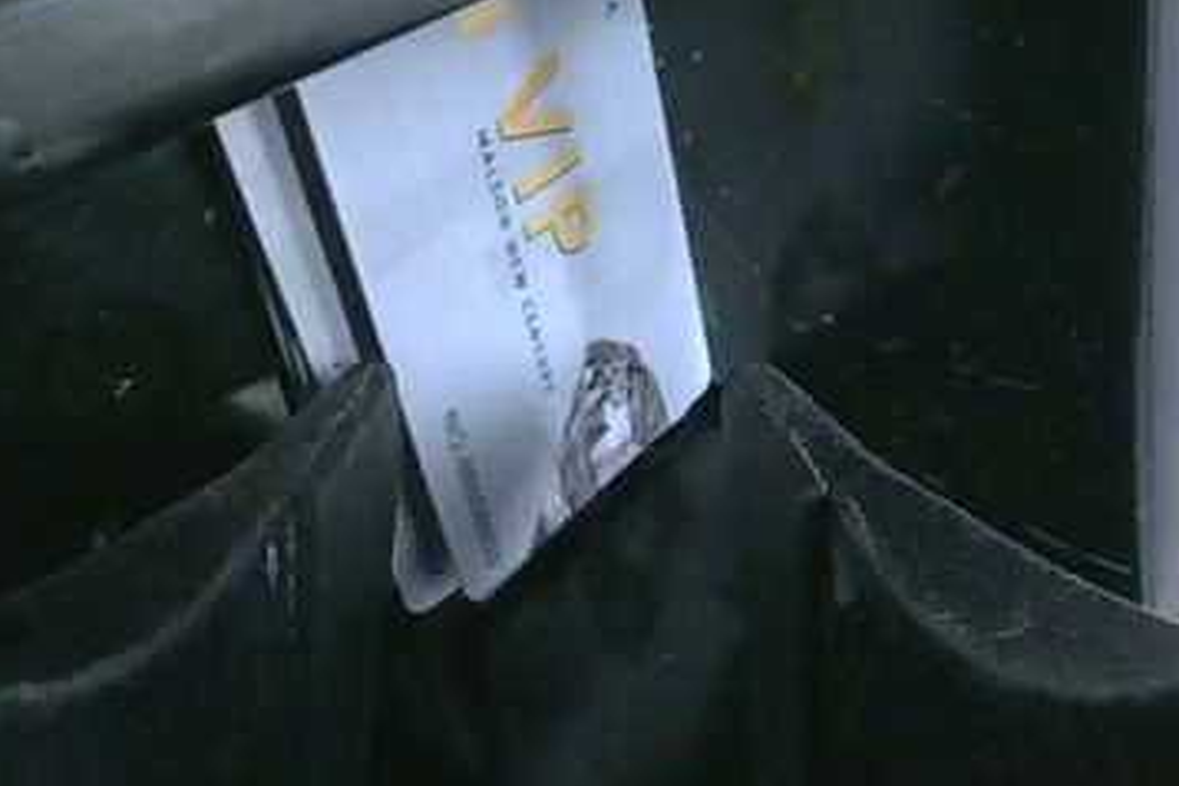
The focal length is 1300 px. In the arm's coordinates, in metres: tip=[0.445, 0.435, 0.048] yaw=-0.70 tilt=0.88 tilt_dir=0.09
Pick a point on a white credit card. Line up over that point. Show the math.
White credit card: pixel (533, 232)
Spot straight below the gripper: (492, 353)
Gap right in the picture ~ 0.007 m
Gap up in the picture ~ 0.014 m
Picture right, in the arm's axes = (cos(yaw), sin(yaw)) = (cos(-0.70), sin(-0.70)) = (0.765, -0.644)
Picture up, in the arm's axes = (-sin(yaw), cos(yaw)) = (0.644, 0.765)
Move = gap right * picture right + gap up * picture up = 0.007 * (0.765, -0.644) + 0.014 * (0.644, 0.765) = (0.014, 0.006) m
Goal = tip + move = (0.445, 0.435) + (0.014, 0.006) = (0.459, 0.441) m
Distance to move = sqrt(0.014**2 + 0.006**2) = 0.015 m
Lined up already (within 0.02 m)? 0.015 < 0.02, so yes
